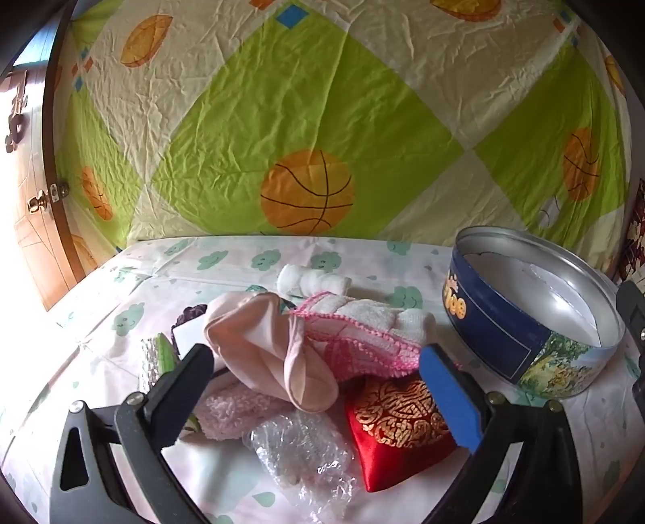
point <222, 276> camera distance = 0.339 m
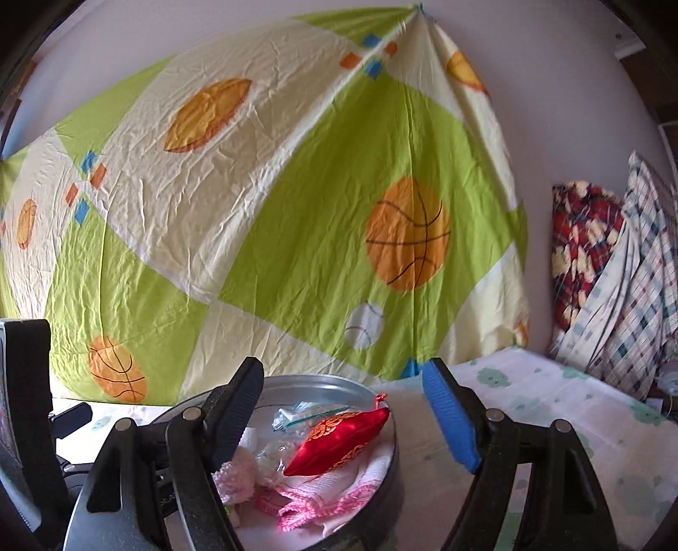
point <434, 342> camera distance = 0.392 m
